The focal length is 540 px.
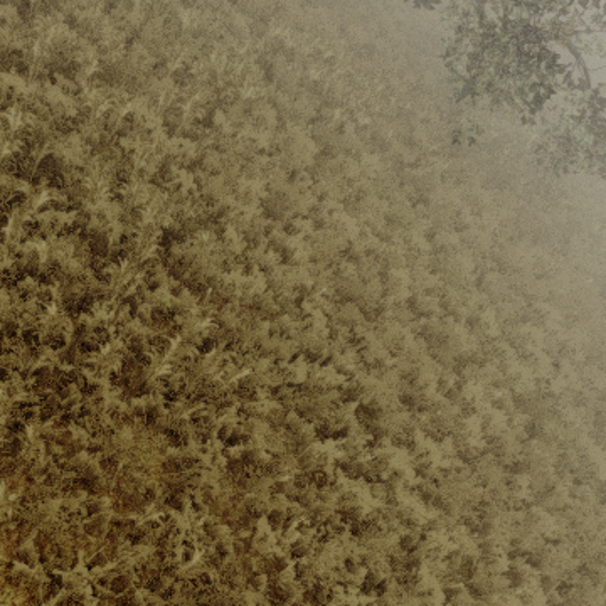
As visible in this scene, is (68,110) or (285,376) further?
(68,110)

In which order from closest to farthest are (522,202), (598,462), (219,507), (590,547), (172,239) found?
(219,507), (172,239), (590,547), (598,462), (522,202)

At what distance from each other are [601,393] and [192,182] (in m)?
10.0

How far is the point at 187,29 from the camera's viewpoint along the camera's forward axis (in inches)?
416

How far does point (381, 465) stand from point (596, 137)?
13226 mm

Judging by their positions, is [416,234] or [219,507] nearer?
[219,507]

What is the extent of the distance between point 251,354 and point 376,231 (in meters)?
5.16

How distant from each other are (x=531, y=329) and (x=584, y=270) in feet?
20.2

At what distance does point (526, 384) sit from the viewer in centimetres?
1021

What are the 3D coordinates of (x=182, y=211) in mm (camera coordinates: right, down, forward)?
(-1727, -1277, 7473)

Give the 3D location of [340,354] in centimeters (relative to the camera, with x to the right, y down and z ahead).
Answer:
(52, 79, 825)

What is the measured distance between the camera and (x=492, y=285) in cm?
1218

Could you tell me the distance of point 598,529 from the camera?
9.05 meters

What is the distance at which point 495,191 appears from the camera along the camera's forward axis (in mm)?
15709

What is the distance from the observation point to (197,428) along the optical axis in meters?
5.72

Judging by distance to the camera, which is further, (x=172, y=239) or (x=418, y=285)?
(x=418, y=285)

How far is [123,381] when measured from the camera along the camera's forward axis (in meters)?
5.94

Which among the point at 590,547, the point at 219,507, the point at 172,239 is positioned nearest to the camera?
the point at 219,507

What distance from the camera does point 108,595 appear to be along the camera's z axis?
4.52m

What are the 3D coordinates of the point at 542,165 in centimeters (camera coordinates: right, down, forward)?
(749, -432, 1844)

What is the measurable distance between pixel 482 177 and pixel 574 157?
235 cm

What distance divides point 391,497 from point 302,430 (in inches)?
56.7
